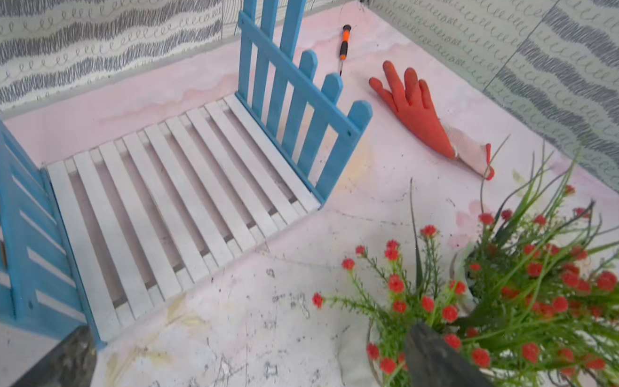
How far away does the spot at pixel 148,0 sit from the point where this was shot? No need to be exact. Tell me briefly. Close to 42 centimeters.
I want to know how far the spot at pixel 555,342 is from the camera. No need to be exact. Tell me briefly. 24 centimeters from the camera.
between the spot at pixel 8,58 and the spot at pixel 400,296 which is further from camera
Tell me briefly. Probably the spot at pixel 8,58.
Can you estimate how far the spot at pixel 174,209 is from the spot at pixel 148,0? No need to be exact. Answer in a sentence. I'd say 31 centimeters.
